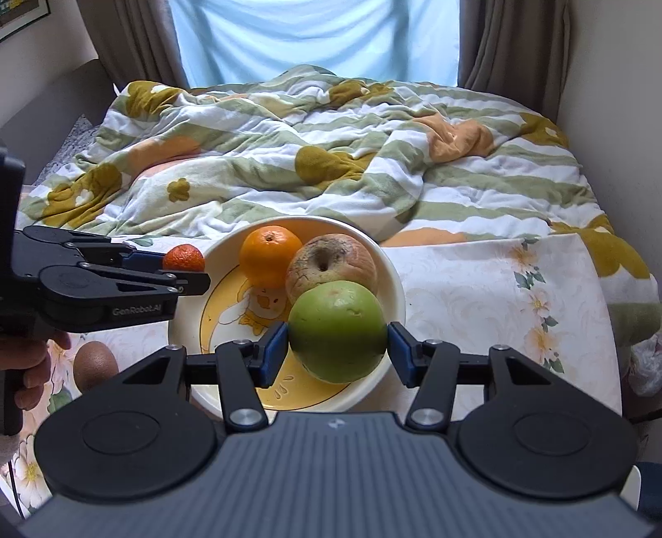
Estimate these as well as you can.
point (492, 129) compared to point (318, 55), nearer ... point (492, 129)
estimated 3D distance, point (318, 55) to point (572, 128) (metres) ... 1.108
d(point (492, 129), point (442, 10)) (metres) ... 0.712
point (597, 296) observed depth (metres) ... 0.227
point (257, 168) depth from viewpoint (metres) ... 0.676
